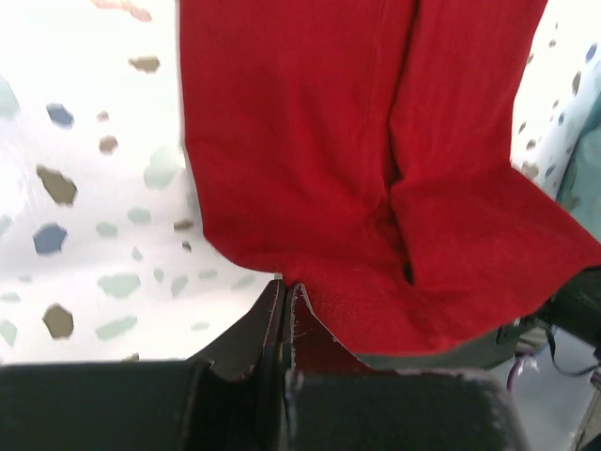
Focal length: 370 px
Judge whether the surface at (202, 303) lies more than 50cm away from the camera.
No.

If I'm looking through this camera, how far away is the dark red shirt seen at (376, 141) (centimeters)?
23.4cm.

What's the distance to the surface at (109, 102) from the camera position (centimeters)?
15.9cm.

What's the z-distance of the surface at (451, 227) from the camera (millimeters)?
241mm.

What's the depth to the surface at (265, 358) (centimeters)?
7.6cm.

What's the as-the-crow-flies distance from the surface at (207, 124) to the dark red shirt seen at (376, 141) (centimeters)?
10.8cm.

